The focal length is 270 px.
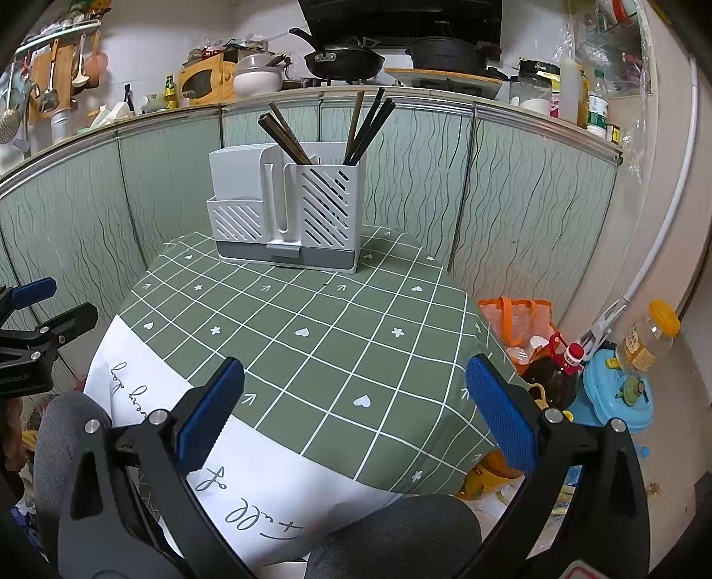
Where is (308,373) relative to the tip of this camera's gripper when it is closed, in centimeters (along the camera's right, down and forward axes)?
(-4.6, 5.2, 13.2)

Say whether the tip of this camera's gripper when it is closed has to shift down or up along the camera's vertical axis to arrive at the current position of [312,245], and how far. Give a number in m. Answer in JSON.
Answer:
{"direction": "up", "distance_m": 0.093}

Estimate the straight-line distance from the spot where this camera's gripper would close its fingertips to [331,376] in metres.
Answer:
0.14

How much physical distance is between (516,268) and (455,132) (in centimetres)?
42.2

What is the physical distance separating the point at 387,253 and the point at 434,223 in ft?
1.18

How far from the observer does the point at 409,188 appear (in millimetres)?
736

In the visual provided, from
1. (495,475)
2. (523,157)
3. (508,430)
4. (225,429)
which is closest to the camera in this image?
(508,430)

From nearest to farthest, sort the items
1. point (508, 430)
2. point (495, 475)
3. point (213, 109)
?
1. point (508, 430)
2. point (495, 475)
3. point (213, 109)

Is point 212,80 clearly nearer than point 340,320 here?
No

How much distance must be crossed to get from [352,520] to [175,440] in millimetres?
194

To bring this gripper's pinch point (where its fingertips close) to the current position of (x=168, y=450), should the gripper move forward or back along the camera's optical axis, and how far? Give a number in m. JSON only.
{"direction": "back", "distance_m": 0.077}

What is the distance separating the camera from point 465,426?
0.781ft

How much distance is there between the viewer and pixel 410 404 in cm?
23.5

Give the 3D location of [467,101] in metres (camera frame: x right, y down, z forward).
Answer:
(0.291, -0.470, 0.542)

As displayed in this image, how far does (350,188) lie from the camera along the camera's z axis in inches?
13.16

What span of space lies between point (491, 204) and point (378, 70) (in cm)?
72.6

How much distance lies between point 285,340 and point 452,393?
18.7 centimetres

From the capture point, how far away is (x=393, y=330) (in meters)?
0.32

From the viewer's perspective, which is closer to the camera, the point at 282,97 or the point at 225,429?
the point at 225,429

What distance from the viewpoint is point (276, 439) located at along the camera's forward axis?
199 millimetres

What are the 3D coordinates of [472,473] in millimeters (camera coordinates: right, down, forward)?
(224, 357, 390)

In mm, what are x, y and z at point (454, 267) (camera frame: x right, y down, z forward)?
(305, -52, 789)

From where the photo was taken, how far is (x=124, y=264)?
656 millimetres

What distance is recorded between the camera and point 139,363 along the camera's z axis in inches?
9.47

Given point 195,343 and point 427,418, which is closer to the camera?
point 427,418

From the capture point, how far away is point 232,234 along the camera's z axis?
398 millimetres

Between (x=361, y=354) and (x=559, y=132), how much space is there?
0.71 meters
